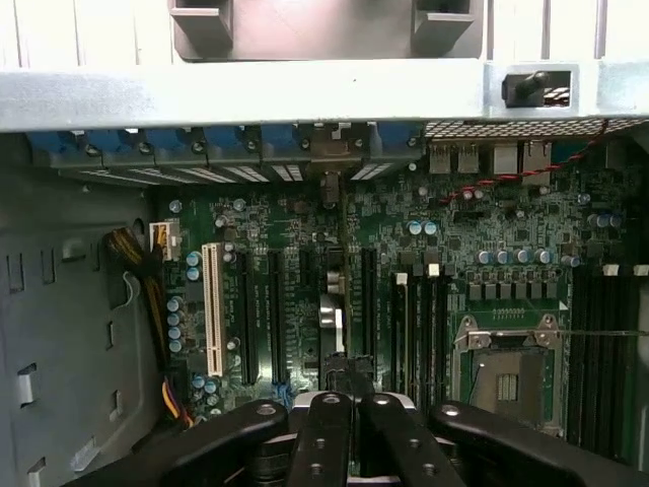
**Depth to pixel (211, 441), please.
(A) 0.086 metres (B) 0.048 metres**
(A)

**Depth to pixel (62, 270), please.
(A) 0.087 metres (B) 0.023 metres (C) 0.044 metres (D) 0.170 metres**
(D)

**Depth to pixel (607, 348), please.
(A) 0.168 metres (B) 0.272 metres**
(B)

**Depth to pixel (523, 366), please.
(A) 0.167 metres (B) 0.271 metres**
(B)

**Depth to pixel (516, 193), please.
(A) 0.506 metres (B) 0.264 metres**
(B)

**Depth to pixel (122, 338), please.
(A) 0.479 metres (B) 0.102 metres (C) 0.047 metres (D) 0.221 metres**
(D)

